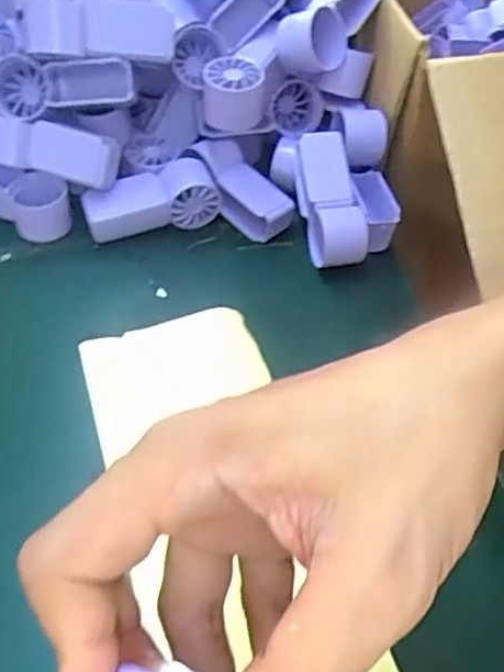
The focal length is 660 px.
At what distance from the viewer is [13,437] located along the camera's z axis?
0.371 meters

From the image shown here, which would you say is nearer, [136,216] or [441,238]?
[136,216]

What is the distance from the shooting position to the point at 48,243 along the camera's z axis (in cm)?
46.6

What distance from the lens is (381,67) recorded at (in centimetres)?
49.2

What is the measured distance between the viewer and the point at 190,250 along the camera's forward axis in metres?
0.467

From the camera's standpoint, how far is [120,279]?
451mm

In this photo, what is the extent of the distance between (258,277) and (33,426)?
0.179 meters

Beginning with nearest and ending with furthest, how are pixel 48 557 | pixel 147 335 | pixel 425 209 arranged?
pixel 48 557 < pixel 147 335 < pixel 425 209

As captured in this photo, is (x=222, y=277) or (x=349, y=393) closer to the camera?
(x=349, y=393)

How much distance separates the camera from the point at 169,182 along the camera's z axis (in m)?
0.465

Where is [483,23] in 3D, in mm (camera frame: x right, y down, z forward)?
(267, -360, 782)

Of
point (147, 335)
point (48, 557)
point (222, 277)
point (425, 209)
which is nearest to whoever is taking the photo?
point (48, 557)

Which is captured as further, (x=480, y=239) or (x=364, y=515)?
(x=480, y=239)

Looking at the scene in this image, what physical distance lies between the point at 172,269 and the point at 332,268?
110 mm

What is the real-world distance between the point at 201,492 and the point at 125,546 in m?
0.022

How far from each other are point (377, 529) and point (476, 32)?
764 mm

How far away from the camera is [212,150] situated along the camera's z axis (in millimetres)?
486

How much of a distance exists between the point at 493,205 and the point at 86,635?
0.358m

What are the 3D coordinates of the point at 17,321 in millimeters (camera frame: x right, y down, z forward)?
(-148, -9, 420)

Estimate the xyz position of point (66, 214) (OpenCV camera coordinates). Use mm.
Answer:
(-126, -82, 455)

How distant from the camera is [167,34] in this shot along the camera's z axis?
1.505 ft

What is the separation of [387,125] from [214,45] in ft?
0.444

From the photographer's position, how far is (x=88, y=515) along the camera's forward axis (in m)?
0.156
